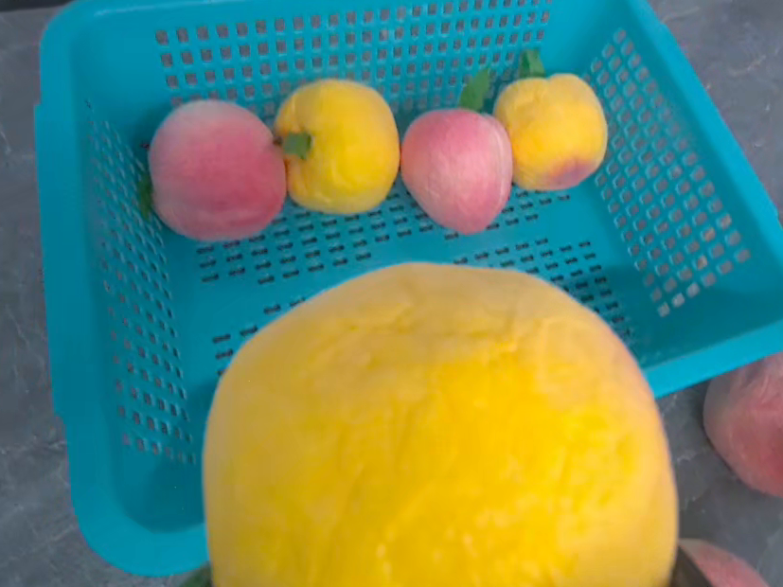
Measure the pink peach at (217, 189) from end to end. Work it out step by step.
Actual span ≈ 7.2 cm
Endpoints: (212, 101), (221, 239)
Span in the image = √((221 - 212)² + (239 - 101)²) = 138 px
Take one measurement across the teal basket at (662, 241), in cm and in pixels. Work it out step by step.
Actual span ≈ 35.8 cm
Endpoints: (48, 316), (696, 79)
Span in the image = √((696 - 48)² + (316 - 79)²) = 690 px
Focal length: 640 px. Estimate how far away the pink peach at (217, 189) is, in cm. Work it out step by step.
Depth = focal length · actual span / span in the image = 640 · 7.2 / 138 = 33.4 cm
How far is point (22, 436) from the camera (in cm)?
32.2
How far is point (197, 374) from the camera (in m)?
0.350
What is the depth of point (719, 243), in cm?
37.0
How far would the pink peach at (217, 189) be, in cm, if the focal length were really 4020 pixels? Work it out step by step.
Depth = focal length · actual span / span in the image = 4020 · 7.2 / 138 = 209.7 cm
